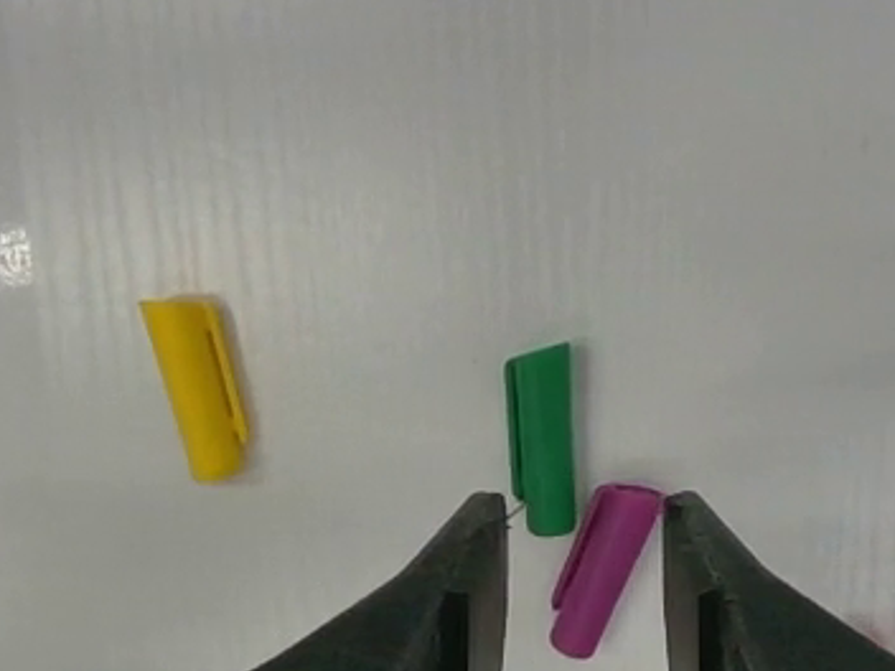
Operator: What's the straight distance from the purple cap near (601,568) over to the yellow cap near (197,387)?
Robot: I get 10 cm.
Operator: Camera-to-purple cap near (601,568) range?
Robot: Roughly 22 cm from the viewpoint.
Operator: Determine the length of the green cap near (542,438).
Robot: Looks like 4 cm.
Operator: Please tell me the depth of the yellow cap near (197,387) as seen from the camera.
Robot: The camera is 22 cm from the yellow cap near (197,387).
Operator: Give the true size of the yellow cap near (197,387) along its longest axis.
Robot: That's around 4 cm.
